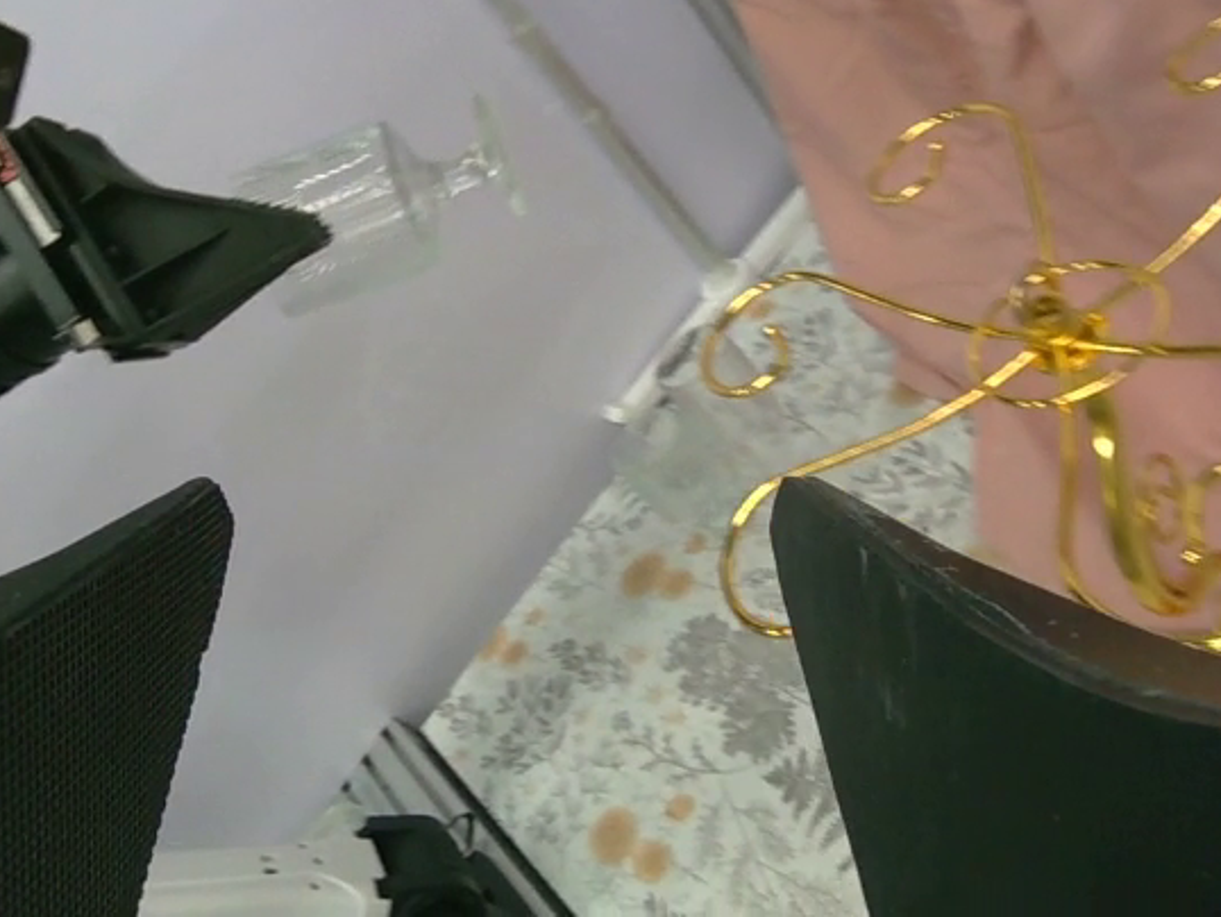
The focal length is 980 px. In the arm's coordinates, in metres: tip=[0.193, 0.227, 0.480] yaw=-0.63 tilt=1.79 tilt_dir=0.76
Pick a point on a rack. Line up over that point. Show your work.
Rack: pixel (1079, 339)
Going straight down, the gripper lands: below the image
Offset right in the image ≈ 0.096 m
Offset up in the image ≈ 0.135 m
Image right, in the arm's axes = (cos(yaw), sin(yaw)) = (cos(-0.63), sin(-0.63)) = (0.808, -0.589)
Image up, in the arm's axes = (-sin(yaw), cos(yaw)) = (0.589, 0.808)
Move = offset right × image right + offset up × image up = 0.096 × (0.808, -0.589) + 0.135 × (0.589, 0.808) = (0.157, 0.053) m
Target = tip + move = (0.193, 0.227) + (0.157, 0.053) = (0.350, 0.280) m
Distance to move = √(0.157² + 0.053²) = 0.166 m
Already lined up (within 0.02 m)? 0.166 ≥ 0.02, so no
